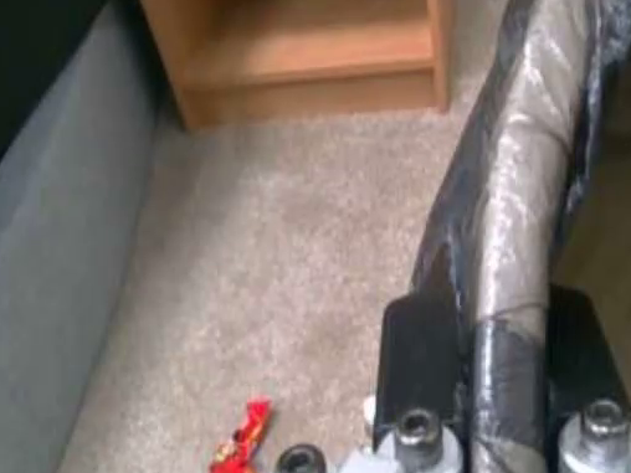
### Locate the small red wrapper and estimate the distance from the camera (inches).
(241, 442), 23 inches

